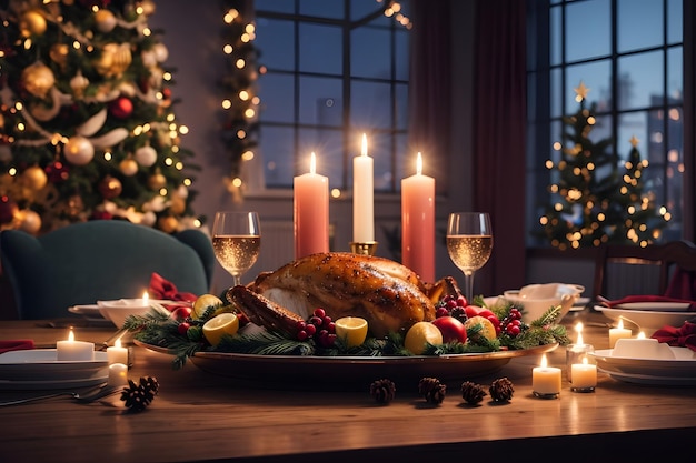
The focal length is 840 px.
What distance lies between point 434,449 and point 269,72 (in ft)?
19.5

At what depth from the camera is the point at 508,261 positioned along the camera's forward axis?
254 inches

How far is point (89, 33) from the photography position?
4.82 metres

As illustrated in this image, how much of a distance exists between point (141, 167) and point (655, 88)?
3.58 m

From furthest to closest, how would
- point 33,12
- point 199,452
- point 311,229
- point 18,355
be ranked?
point 33,12 > point 311,229 > point 18,355 > point 199,452

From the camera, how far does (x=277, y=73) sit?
6.46 meters

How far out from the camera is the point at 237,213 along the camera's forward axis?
1.41 meters

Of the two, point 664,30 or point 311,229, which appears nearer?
point 311,229

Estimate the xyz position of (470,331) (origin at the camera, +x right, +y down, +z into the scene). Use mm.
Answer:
(147, 120, 1010)

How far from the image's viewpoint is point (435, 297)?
3.90 feet

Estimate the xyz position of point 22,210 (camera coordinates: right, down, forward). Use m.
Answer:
(-1.75, -0.11, 4.54)

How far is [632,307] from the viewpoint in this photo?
1733 millimetres

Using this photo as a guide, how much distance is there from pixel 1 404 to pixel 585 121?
18.3 ft

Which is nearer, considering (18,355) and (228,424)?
(228,424)

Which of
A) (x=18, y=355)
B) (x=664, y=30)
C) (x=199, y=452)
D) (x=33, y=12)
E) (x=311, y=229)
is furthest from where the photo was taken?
(x=664, y=30)

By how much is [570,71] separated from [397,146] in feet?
4.82

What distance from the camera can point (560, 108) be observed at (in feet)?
21.4

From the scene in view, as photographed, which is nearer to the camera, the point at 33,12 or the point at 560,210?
the point at 33,12

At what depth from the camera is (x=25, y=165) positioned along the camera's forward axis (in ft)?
15.1

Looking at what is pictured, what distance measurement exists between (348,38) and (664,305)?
17.5 ft

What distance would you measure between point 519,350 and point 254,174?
17.5 feet

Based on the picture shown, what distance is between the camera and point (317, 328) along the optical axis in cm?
95

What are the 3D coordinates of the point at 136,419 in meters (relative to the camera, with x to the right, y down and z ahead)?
(-0.19, 0.17, 0.78)
